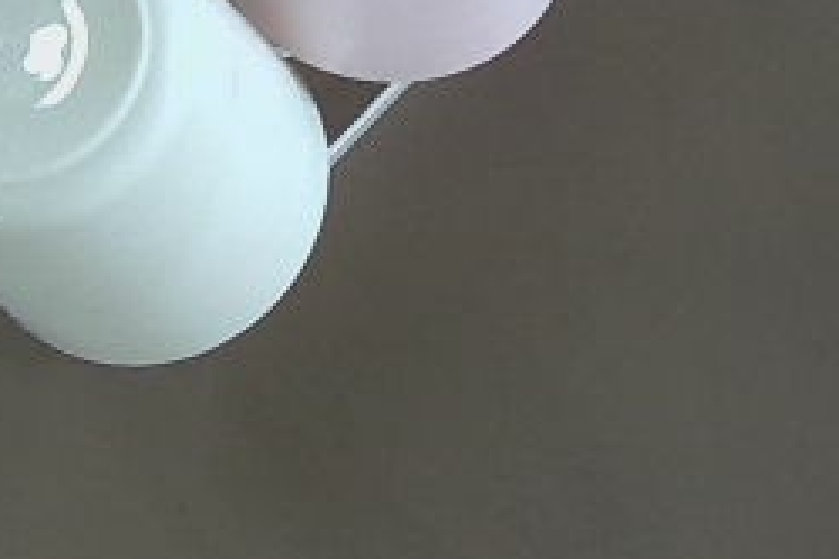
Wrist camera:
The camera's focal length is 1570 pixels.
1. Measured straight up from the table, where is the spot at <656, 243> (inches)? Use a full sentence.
Relative to the table, the height of the spot at <656, 243> is 0.0 inches.
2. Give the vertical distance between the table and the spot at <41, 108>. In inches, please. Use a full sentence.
The spot at <41, 108> is 6.4 inches above the table.
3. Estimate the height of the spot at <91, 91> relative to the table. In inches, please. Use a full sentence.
The spot at <91, 91> is 6.4 inches above the table.
